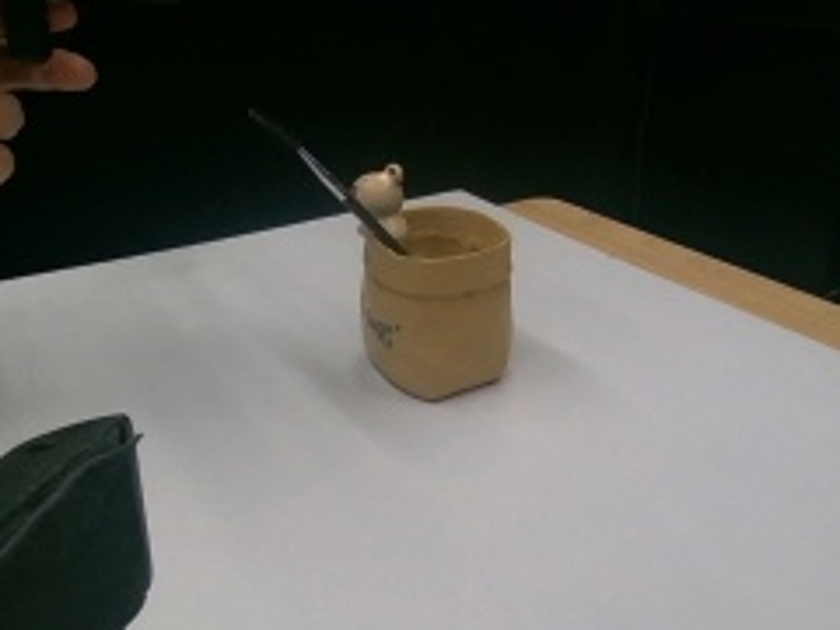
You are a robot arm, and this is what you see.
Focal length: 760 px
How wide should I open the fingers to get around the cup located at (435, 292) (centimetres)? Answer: 7.4 cm
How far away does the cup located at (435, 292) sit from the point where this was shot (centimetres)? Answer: 35.4 cm
